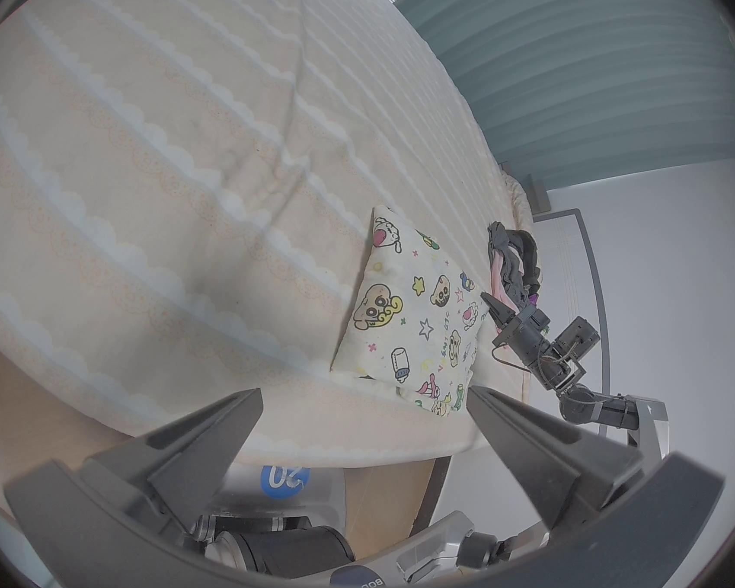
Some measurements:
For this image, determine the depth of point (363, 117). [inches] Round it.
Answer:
About 10in
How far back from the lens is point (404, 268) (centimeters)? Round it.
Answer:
About 23cm
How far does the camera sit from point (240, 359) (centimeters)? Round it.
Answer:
About 14cm
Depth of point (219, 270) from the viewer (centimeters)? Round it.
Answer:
About 14cm
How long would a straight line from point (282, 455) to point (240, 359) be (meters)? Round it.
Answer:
About 0.09m
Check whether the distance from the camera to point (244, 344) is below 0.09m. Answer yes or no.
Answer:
No
